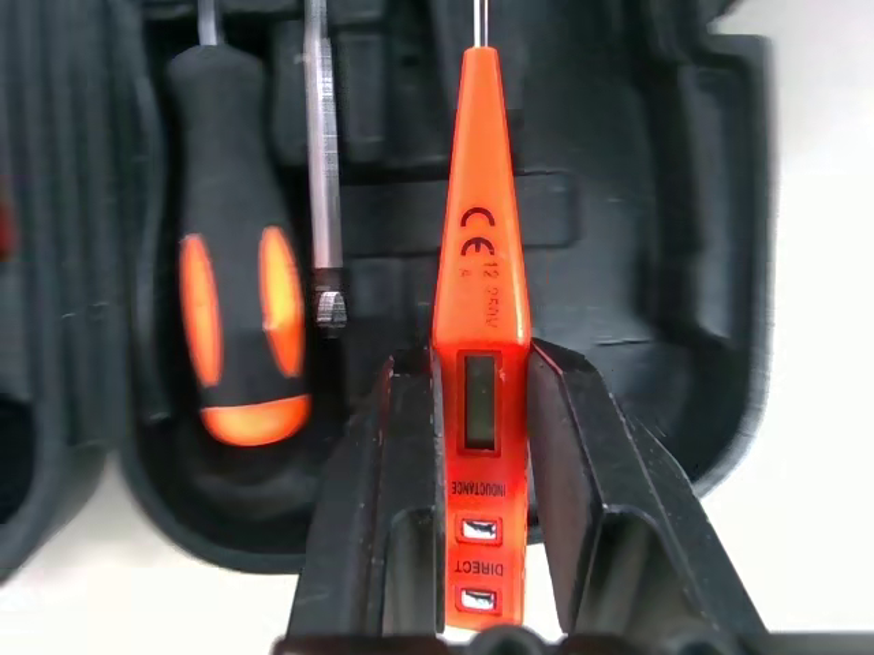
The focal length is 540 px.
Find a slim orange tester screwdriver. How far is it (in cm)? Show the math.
Location: (481, 335)
Edges: (434, 315), (529, 315)
Size in pixels = 529 − 434 = 95 px
True size ≈ 1.6 cm
Depth = focal length × true size ÷ size in pixels = 540 × 1.6 ÷ 95 = 9.1 cm
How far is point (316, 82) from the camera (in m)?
0.117
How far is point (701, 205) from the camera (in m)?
0.124
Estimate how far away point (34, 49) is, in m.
0.104
